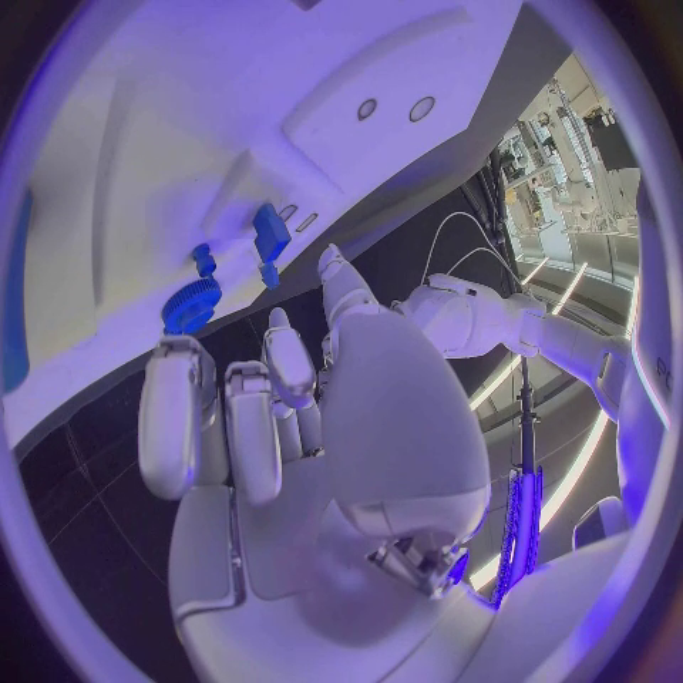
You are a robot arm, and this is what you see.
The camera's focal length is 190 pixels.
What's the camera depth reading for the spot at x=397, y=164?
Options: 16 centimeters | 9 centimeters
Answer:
16 centimeters
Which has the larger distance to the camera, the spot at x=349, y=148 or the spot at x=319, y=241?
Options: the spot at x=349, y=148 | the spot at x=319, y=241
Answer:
the spot at x=319, y=241
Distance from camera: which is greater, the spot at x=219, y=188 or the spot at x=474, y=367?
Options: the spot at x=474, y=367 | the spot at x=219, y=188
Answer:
the spot at x=474, y=367
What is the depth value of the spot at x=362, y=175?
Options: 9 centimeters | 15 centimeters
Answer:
15 centimeters
